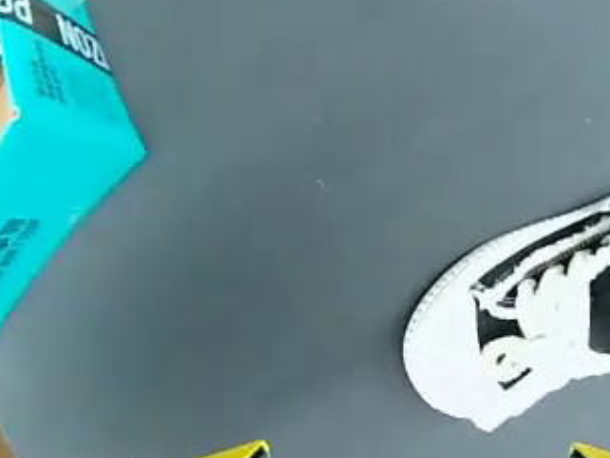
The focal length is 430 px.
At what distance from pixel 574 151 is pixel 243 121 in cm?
24.1

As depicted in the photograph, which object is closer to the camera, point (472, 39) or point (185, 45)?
point (472, 39)

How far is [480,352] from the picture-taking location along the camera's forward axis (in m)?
0.219

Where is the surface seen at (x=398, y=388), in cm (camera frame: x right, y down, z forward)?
(6.3, 11.2, 27.7)

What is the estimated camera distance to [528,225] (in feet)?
0.864

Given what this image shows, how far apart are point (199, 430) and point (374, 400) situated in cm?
14.5

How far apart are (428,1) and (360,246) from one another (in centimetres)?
19.6

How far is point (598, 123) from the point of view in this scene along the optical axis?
0.256m

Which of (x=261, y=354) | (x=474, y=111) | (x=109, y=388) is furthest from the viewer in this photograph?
(x=109, y=388)

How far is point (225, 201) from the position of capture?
307 mm

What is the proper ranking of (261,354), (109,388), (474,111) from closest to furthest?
(474,111) → (261,354) → (109,388)

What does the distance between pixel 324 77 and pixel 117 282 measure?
22.3cm

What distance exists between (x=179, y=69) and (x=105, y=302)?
0.635ft

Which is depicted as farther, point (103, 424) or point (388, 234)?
point (103, 424)

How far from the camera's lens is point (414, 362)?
0.259 m

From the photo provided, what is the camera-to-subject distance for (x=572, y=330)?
17.8 cm

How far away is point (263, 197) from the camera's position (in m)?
0.301

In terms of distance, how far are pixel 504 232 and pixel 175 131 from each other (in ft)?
0.840

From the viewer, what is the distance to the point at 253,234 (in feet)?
0.990

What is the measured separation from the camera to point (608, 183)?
0.829 ft

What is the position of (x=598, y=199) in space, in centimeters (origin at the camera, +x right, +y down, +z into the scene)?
(20.8, -2.9, 25.4)

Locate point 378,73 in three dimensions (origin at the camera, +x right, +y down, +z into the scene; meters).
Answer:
(0.047, -0.113, 0.289)

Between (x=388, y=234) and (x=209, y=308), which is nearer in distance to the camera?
(x=388, y=234)
